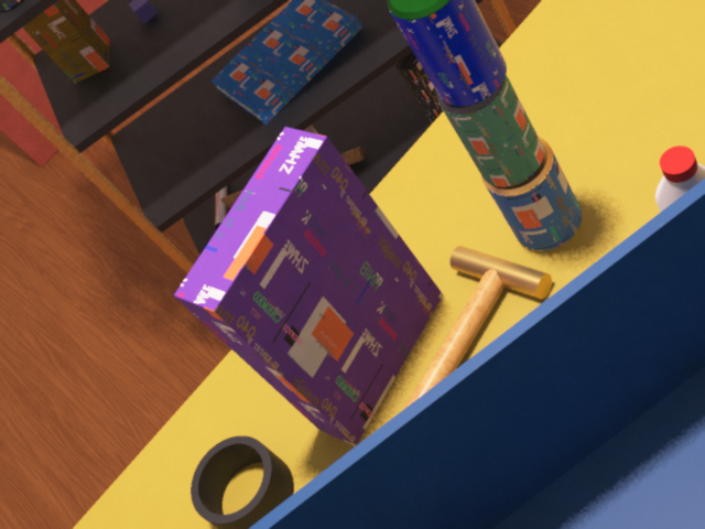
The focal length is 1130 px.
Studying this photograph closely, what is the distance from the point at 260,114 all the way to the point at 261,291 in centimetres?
95.6

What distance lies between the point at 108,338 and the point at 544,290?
5.057 feet

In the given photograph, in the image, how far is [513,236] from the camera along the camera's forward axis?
1.209 metres

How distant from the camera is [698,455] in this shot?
3.245 feet

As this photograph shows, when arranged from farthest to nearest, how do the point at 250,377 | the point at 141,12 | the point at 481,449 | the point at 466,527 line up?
the point at 141,12, the point at 250,377, the point at 466,527, the point at 481,449

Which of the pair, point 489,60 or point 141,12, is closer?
point 489,60

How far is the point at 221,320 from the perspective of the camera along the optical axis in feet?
3.158

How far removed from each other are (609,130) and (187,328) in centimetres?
136.2

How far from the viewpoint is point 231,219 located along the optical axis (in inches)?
39.35

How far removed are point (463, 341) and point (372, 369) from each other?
0.313ft

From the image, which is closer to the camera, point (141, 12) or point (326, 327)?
point (326, 327)

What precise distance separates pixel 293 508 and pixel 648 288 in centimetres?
33.3

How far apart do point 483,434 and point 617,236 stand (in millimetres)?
318

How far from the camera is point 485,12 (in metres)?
2.523

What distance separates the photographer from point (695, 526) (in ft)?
3.142

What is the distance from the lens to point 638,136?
1208 mm

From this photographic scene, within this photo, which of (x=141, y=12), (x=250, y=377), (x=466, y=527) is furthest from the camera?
(x=141, y=12)

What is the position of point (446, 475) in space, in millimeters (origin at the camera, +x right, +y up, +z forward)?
(79, -176, 949)

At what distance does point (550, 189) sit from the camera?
3.639 ft

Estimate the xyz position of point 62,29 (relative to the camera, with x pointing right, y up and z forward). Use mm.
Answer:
(-445, 360, 1739)

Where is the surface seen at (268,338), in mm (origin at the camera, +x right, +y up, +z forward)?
(-75, -66, 1010)

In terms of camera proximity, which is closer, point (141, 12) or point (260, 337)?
point (260, 337)

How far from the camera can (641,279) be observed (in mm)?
902
